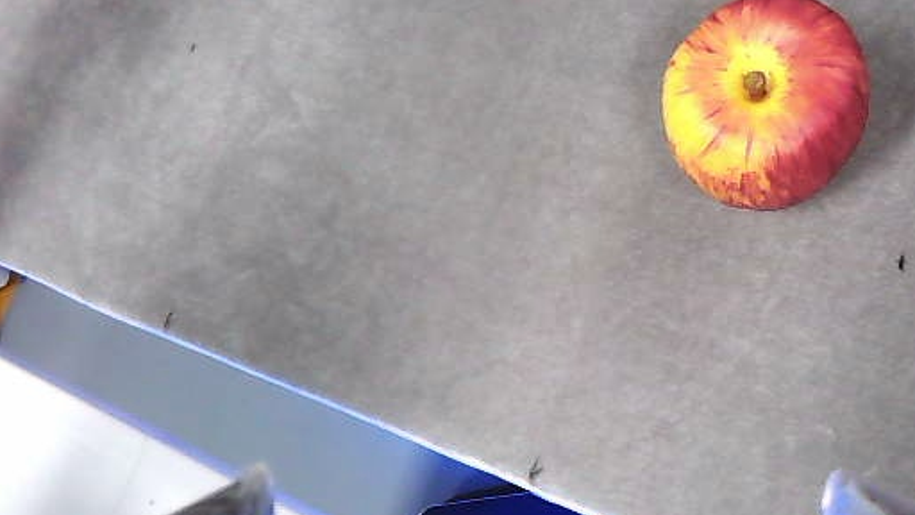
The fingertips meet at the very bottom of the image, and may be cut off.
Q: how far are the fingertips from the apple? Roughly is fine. The apple is 19 centimeters away.
